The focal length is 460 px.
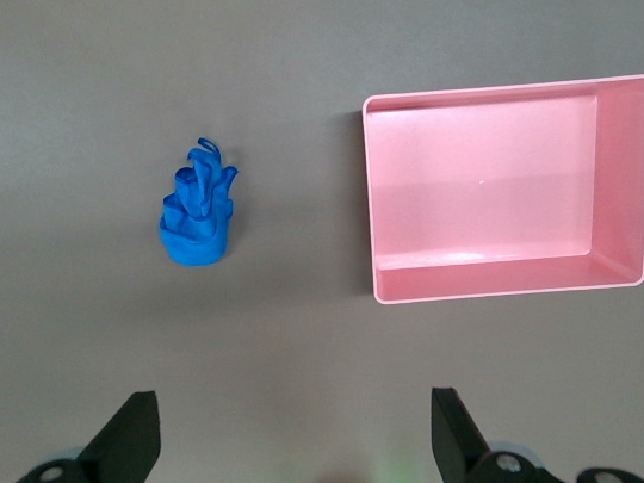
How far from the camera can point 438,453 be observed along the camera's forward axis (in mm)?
140

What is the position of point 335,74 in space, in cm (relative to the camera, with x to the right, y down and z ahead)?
(1.7, -21.4, 58.4)

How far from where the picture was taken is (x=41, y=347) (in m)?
0.690

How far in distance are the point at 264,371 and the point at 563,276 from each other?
0.434 meters

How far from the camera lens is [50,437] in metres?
0.728

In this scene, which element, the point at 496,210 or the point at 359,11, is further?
the point at 496,210

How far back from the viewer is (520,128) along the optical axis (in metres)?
0.592

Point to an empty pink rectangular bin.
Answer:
[508, 282]

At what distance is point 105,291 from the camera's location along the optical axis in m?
0.666

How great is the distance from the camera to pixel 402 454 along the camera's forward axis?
2.362 ft

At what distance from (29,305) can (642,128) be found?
0.837 meters

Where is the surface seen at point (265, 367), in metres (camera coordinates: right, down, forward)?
(-0.084, 0.187, 0.689)

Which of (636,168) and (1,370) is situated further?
(1,370)

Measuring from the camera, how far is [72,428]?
72.3 centimetres

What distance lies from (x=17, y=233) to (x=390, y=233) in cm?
52.3

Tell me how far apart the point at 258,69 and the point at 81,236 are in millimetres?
339

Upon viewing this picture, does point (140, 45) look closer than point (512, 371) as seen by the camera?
Yes

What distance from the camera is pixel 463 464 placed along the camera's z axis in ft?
0.381
